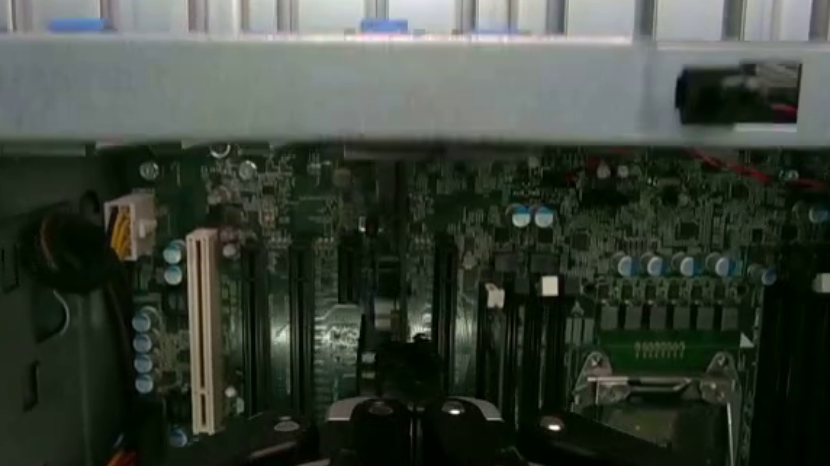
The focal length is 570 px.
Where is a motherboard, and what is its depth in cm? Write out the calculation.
Location: (589, 282)
Edge pixels: (135, 298), (760, 312)
Apparent span = sqrt((760 - 135)^2 + (312 - 298)^2) = 625 px
Physical span: about 27.1 cm
Distance = focal length * physical span / apparent span = 570 * 27.1 / 625 = 24.7 cm
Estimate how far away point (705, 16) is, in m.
0.250
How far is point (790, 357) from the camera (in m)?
0.247
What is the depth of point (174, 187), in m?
0.240
